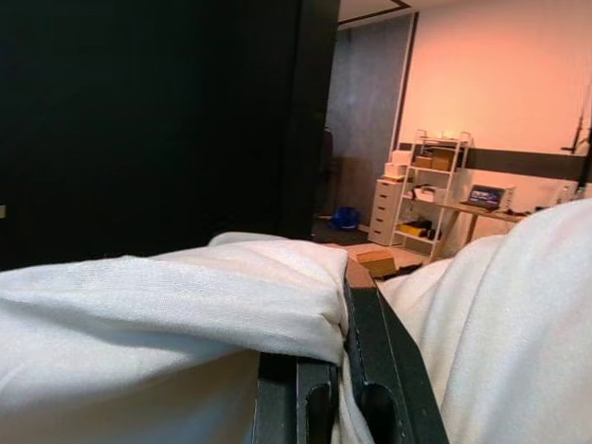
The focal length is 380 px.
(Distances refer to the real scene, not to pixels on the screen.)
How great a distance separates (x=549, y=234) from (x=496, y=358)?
0.037 meters

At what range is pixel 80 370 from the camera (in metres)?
0.074

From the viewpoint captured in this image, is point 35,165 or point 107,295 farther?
point 35,165

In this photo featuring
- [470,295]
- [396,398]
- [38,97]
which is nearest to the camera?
[396,398]

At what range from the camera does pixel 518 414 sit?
2.82 inches

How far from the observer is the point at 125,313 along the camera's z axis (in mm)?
71

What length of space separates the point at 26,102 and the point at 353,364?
3.312 feet

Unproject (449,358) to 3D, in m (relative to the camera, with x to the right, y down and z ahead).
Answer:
(0.034, 0.030, 0.086)

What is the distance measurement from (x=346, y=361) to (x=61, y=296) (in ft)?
0.191

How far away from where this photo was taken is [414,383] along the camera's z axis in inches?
2.72

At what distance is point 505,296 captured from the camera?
86 millimetres

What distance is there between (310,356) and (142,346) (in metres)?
0.032

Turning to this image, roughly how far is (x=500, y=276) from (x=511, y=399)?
28 mm

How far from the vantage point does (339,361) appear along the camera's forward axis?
0.242 feet

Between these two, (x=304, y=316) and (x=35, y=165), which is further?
(x=35, y=165)

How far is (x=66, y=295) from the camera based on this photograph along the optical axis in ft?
0.253

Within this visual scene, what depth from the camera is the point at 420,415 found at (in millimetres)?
65

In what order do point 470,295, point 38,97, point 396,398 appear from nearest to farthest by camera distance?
point 396,398 < point 470,295 < point 38,97

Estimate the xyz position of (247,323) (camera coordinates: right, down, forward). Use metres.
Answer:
(-0.009, 0.018, 0.070)

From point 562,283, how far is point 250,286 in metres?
0.066

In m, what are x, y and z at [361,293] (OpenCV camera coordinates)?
(0.014, 0.016, 0.084)

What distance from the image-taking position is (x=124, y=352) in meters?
0.074

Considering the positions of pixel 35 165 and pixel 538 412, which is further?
pixel 35 165
